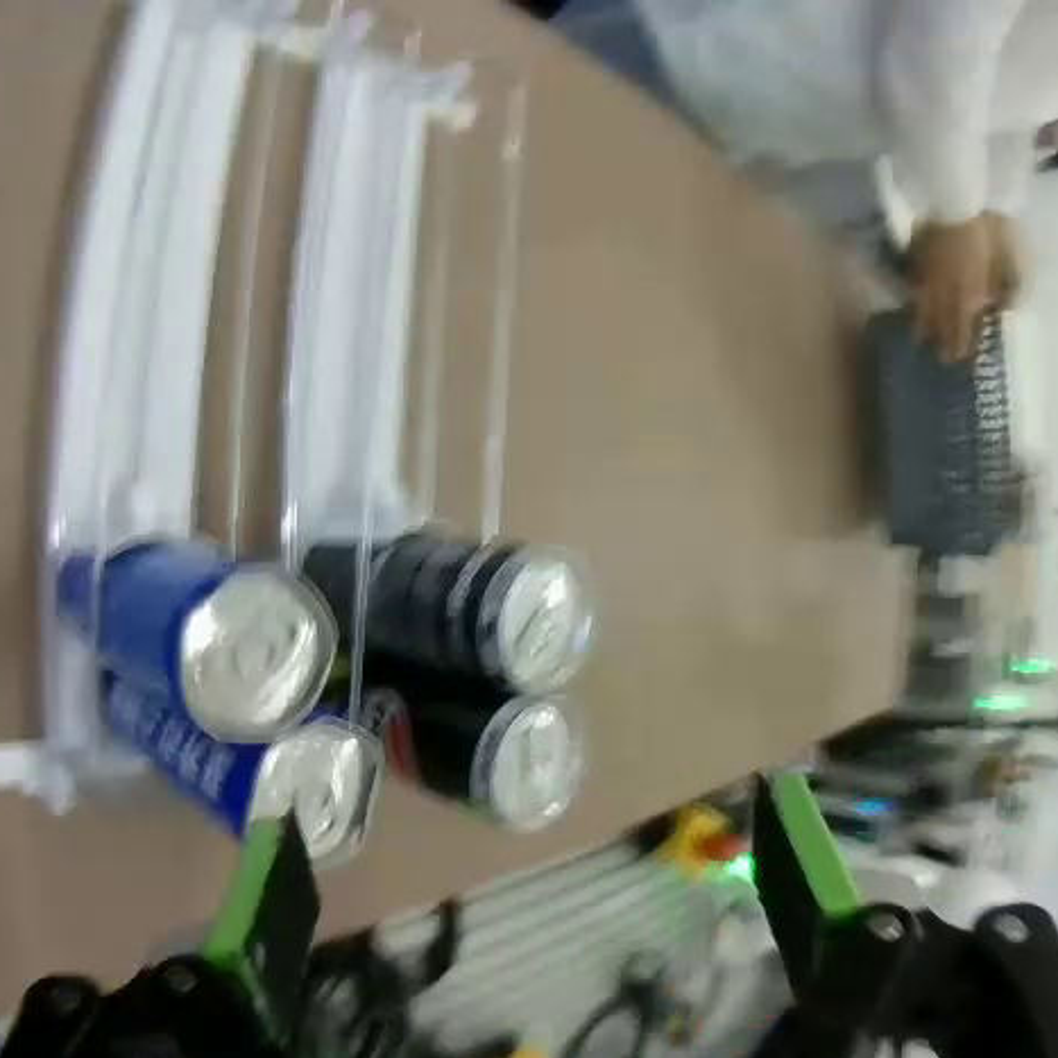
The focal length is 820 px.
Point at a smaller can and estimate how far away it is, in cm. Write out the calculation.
Pixel: (497, 753)
Edges: (462, 802), (481, 689)
Apparent size = sqrt((481 - 462)^2 + (802 - 689)^2) = 115 px
True size: about 4.5 cm
Distance from the camera = focal length * true size / apparent size = 820 * 4.5 / 115 = 32.1 cm
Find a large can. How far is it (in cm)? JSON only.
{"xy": [234, 640], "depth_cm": 22.5}
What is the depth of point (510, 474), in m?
0.50
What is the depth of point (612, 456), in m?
0.57
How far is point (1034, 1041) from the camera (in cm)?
6.7
